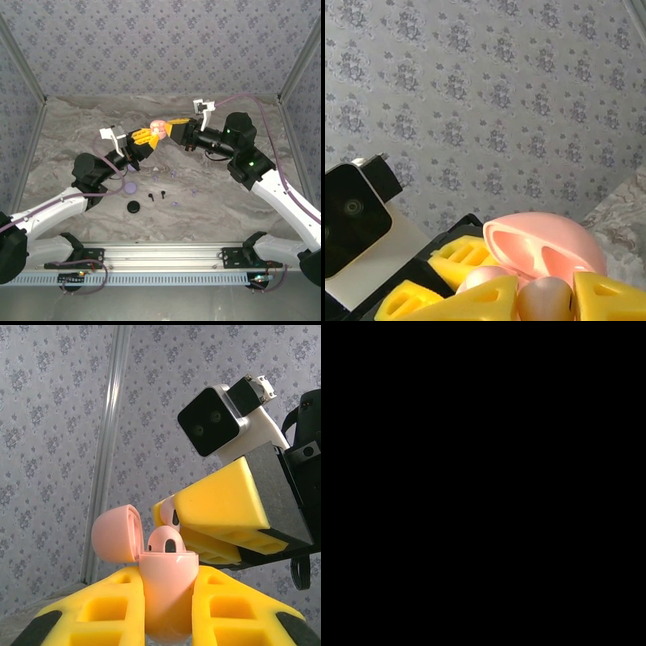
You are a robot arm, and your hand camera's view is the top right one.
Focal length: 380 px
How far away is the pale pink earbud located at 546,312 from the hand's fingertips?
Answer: 14 mm
